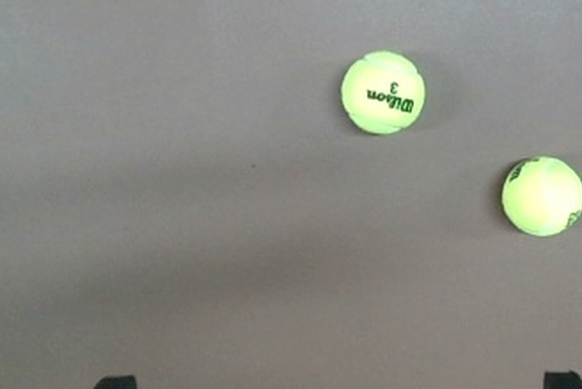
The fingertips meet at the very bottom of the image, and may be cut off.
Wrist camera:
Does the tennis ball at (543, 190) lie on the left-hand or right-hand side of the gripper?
The answer is right.
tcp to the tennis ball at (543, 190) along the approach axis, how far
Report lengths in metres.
Looks like 0.403 metres.
